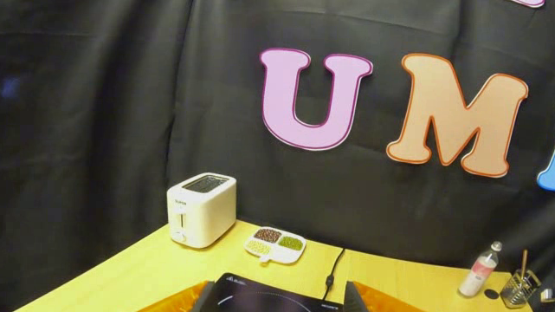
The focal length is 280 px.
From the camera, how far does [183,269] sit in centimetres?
55.0

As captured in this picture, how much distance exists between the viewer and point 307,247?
0.737 m

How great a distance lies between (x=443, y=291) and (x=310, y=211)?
45.8 centimetres

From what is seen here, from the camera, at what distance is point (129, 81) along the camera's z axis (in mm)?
682

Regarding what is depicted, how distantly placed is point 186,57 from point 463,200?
0.926 metres

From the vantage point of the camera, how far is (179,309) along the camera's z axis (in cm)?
10.3

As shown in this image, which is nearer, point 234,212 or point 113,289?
point 113,289

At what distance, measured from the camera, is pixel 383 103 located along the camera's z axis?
636mm

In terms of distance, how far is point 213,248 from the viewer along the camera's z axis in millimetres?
665

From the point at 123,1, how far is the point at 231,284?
0.869 m

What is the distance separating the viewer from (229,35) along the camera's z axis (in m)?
0.738

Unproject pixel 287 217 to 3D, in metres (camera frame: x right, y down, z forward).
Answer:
(0.030, 0.200, 0.781)

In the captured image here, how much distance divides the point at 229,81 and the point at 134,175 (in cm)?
42.4

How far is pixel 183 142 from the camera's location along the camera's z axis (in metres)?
0.826

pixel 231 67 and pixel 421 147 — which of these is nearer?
pixel 421 147

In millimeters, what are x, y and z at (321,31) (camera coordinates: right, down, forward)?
(114, -372, 656)

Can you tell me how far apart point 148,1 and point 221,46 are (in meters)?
0.295

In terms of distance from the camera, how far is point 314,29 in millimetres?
661

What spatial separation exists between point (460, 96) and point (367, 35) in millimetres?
287

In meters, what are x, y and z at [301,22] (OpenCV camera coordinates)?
(0.063, -0.409, 0.669)
